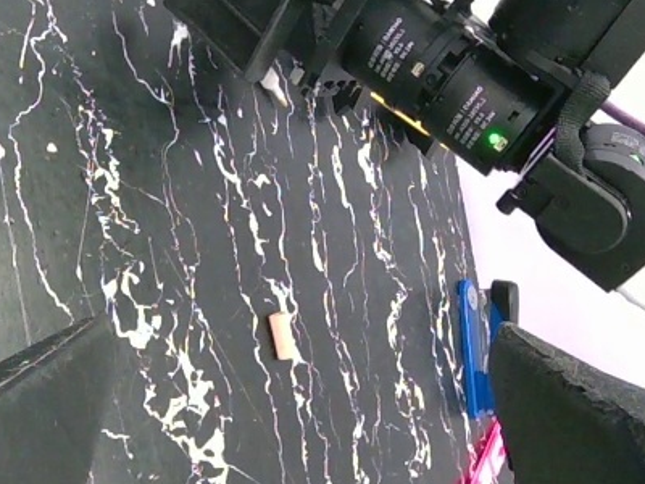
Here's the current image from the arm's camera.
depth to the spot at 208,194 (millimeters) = 390
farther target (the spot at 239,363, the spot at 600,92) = spot at 239,363
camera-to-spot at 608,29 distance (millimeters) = 293
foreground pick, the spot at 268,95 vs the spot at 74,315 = spot at 74,315
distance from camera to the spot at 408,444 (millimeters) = 555
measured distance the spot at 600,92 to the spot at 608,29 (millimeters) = 28
